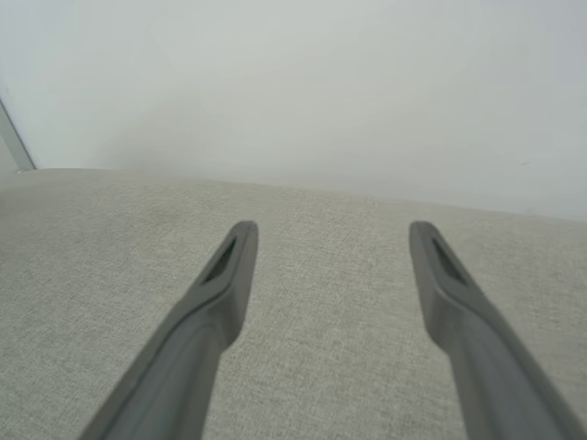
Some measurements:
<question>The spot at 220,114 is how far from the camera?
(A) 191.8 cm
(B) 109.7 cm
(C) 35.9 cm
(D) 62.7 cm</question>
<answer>(D)</answer>
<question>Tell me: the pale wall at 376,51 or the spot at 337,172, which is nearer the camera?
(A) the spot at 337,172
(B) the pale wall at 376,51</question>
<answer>(B)</answer>
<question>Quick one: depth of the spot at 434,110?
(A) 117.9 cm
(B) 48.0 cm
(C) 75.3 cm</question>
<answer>(B)</answer>
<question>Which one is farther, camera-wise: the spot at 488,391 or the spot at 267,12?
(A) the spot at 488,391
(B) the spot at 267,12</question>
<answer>(B)</answer>
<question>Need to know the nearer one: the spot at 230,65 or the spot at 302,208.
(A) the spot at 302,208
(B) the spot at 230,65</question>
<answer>(A)</answer>
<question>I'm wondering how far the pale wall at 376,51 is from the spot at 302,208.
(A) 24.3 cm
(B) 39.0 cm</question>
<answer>(A)</answer>
